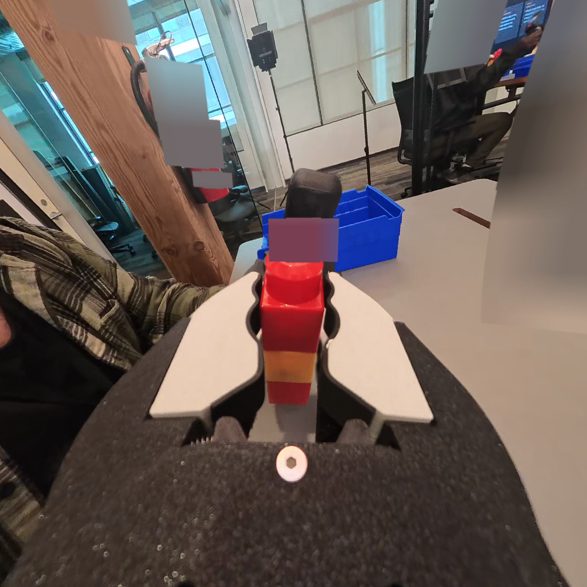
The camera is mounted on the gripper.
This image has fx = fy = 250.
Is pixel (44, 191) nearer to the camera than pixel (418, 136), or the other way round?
pixel (418, 136)

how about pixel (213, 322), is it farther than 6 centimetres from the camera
yes

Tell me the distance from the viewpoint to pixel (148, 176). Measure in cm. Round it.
around 69 centimetres

